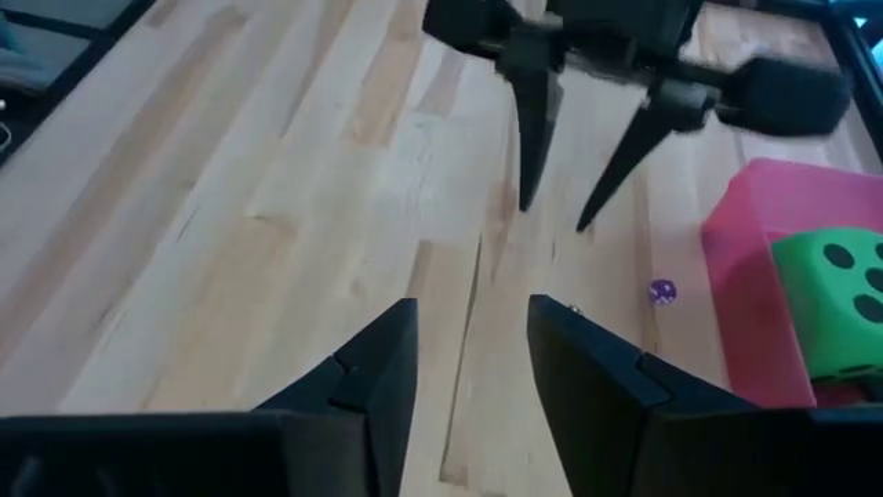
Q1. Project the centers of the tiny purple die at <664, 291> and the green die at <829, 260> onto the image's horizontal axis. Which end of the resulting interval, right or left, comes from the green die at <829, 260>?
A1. right

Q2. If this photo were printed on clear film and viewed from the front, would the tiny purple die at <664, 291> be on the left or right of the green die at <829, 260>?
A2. left

